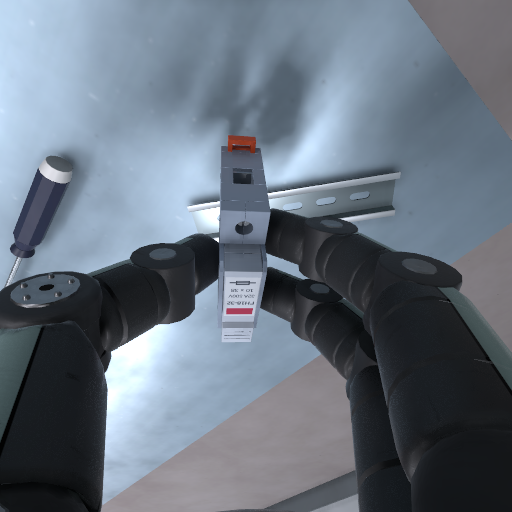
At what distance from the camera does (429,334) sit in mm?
65

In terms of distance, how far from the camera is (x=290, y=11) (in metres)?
0.166

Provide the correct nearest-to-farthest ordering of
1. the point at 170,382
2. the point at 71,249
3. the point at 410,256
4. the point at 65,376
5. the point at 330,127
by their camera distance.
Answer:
the point at 65,376 → the point at 410,256 → the point at 330,127 → the point at 71,249 → the point at 170,382

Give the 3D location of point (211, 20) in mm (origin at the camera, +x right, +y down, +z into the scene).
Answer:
(-23, -123, 166)

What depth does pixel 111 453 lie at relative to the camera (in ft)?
1.634

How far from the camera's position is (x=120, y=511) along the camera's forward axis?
234.5 centimetres

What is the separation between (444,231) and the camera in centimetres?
26.1

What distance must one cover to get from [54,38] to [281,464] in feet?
7.395

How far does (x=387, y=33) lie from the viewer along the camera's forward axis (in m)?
0.174

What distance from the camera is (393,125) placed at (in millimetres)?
205

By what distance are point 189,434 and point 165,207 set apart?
38.4 centimetres

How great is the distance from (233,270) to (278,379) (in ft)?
1.024

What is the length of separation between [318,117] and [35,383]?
7.70 inches

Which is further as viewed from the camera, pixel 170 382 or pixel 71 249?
pixel 170 382

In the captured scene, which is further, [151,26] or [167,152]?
[167,152]

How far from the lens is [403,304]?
78mm

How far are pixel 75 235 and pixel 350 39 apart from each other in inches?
8.97

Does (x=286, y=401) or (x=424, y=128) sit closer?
(x=424, y=128)

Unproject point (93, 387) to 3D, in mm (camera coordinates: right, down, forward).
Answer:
(-36, 29, 70)

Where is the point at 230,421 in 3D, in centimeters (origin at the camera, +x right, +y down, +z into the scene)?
(-12.4, 80.2, 153.9)

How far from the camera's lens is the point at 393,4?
0.545ft

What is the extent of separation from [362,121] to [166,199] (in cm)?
14.2

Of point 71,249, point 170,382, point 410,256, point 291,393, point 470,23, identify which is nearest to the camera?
point 410,256
